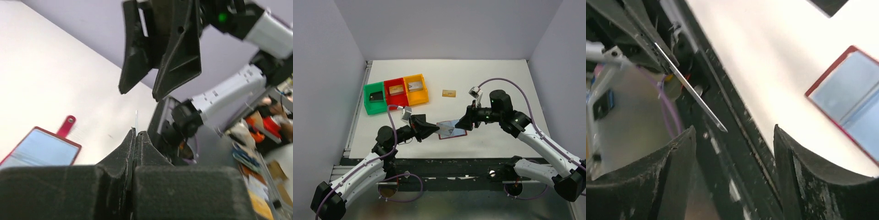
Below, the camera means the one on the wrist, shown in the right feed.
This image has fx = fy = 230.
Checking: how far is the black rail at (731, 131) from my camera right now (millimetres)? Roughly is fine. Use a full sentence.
Relative to the camera, the black rail at (731, 131) sits at a depth of 442 millimeters.
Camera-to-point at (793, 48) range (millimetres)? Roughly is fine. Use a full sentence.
From the lens, the point at (793, 48) is about 383 millimeters away.
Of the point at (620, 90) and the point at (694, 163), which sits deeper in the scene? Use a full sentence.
In terms of distance to the camera, between the point at (620, 90) and the point at (694, 163) the larger belongs to the point at (620, 90).
